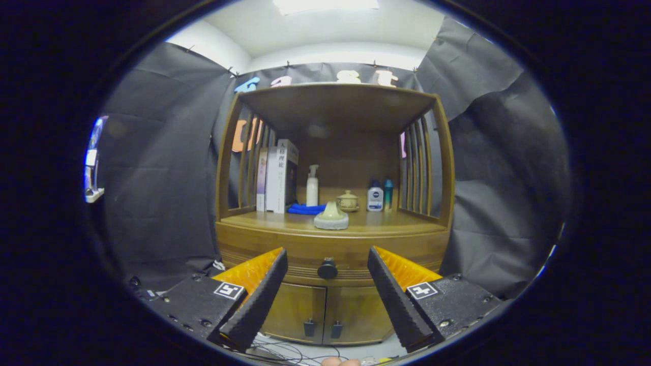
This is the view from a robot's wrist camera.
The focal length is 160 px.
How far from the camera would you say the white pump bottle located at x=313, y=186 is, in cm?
Roughly 61.7 centimetres from the viewpoint.

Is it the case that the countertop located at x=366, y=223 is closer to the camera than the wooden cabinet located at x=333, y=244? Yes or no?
no

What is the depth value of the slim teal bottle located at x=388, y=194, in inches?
Somewhere near 24.8 inches.

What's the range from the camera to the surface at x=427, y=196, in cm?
Its depth is about 39.7 centimetres.

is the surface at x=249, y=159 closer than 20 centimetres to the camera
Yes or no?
no

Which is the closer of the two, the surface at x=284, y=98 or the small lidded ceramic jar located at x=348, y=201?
The surface at x=284, y=98 is the nearer one.

